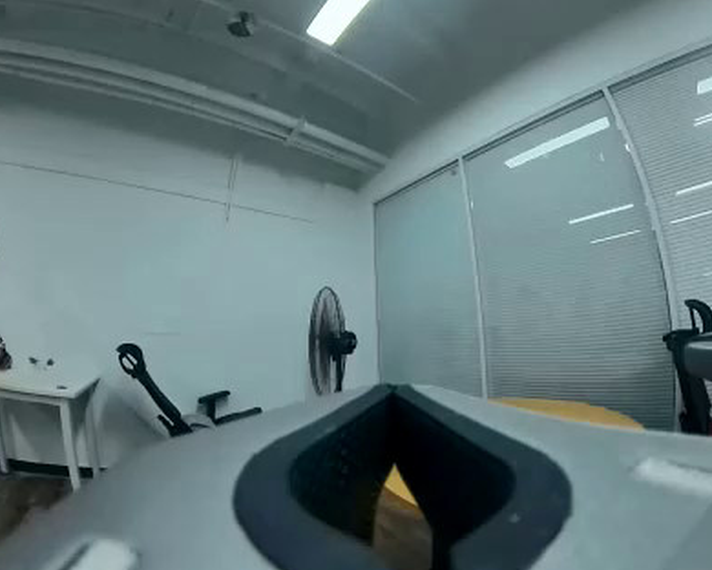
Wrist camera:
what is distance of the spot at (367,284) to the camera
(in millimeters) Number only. 2623
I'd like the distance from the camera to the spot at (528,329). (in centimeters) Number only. 139.2
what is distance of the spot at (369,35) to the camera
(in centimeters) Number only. 174.5
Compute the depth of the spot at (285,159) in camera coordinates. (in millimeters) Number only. 2433
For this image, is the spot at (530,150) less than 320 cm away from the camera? yep
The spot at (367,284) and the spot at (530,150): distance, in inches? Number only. 69.8
